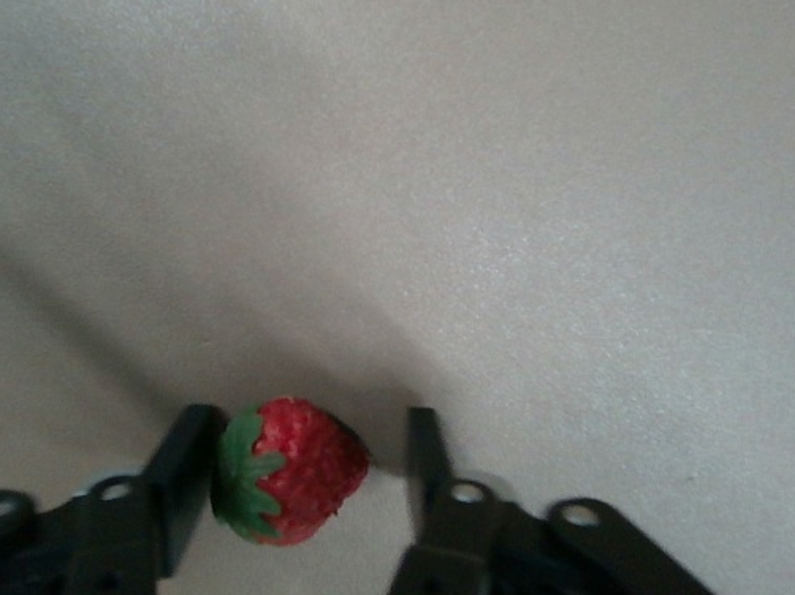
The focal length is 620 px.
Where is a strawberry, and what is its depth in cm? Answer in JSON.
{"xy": [290, 470], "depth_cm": 13.0}
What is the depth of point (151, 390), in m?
0.151
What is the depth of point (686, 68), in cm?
14.9
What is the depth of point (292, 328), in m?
0.151
